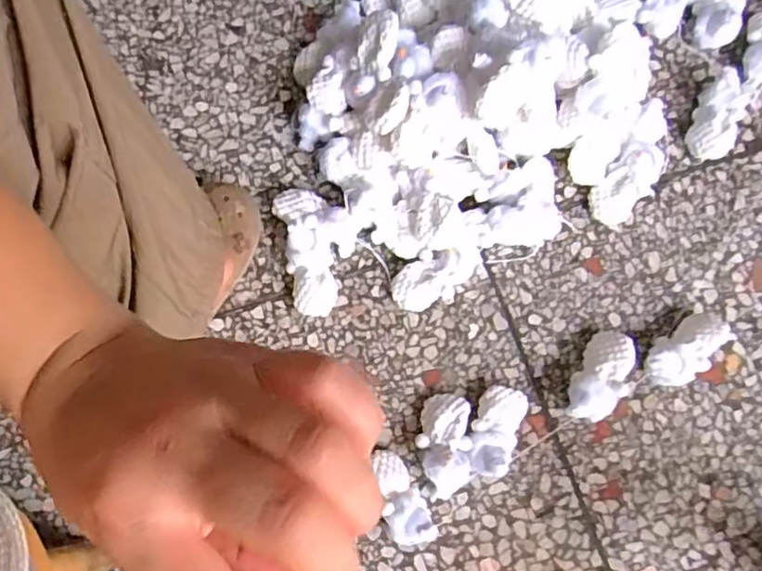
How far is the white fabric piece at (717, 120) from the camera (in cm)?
65.2
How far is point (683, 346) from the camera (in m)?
0.577
